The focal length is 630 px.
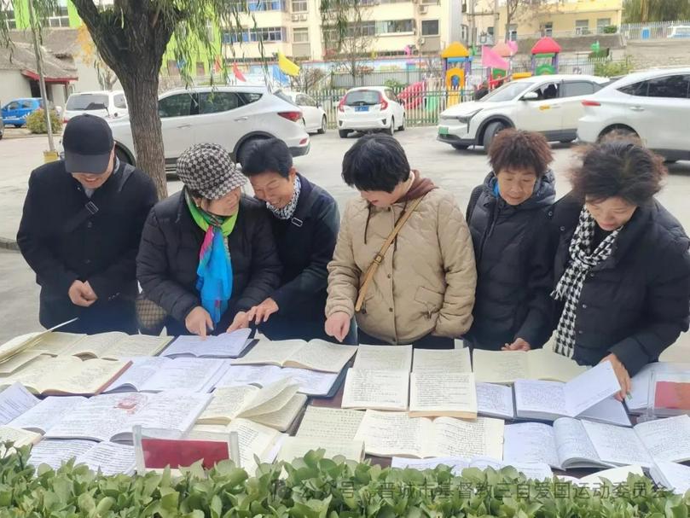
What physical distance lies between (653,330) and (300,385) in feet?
3.41

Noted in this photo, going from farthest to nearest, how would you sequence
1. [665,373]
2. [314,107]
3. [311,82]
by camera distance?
[311,82], [314,107], [665,373]

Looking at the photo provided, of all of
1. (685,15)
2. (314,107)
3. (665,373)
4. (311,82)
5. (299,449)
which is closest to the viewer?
(299,449)

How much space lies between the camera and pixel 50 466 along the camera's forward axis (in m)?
1.48

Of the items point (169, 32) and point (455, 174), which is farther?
point (455, 174)

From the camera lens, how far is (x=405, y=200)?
2.14 metres

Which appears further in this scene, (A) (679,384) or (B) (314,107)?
(B) (314,107)

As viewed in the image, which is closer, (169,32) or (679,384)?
(679,384)

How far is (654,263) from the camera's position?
5.87 feet

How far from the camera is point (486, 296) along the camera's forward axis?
2223 millimetres

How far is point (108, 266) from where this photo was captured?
8.53ft

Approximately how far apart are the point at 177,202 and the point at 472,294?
1099 mm

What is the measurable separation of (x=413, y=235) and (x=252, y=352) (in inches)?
26.1

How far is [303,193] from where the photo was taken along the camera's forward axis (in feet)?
7.95

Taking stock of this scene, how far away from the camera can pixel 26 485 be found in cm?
135

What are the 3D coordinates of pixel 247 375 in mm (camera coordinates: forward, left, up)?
(1938, 297, -358)

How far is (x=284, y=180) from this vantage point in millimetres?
2260

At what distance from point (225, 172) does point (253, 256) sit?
378mm

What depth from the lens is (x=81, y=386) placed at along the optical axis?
6.25 feet

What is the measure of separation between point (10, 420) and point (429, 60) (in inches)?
1132

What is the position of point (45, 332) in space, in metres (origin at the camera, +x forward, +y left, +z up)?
(2.27, 1.08, -0.26)

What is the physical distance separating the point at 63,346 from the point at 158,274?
408 mm

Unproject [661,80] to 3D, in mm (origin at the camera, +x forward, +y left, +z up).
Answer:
(8604, -4296, 2420)
